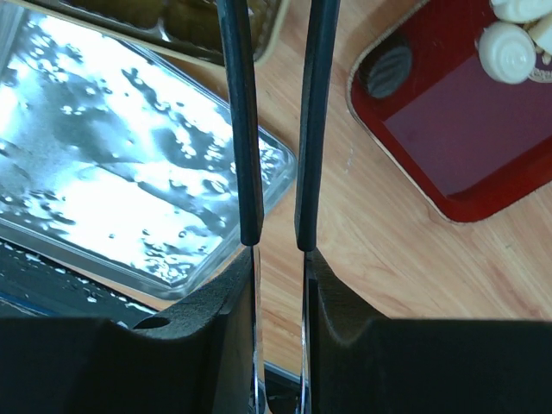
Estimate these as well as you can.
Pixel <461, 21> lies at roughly 8 in from the camera.
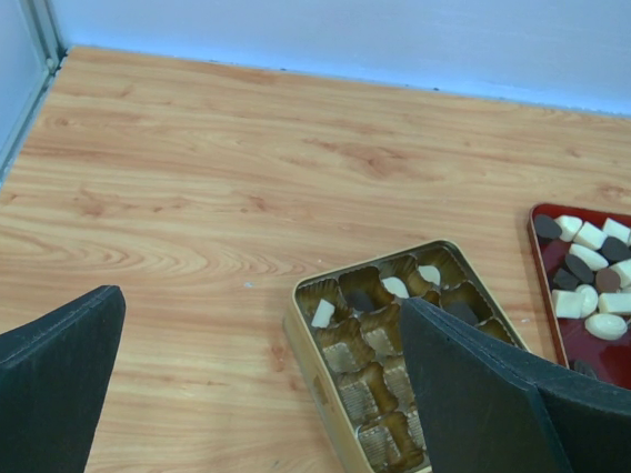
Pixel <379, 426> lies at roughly 16 in from the camera.
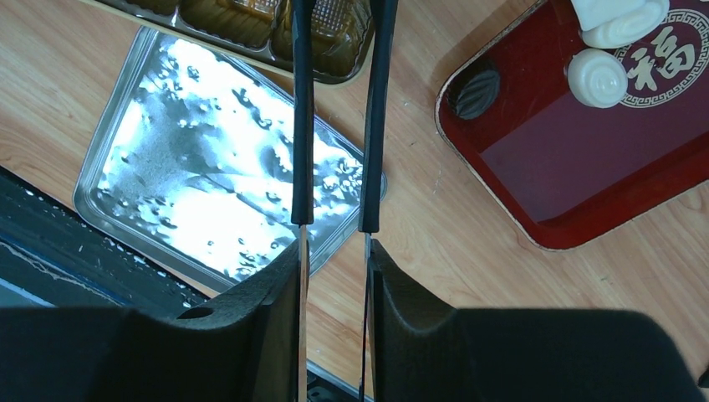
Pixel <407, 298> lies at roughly 3 in from the camera.
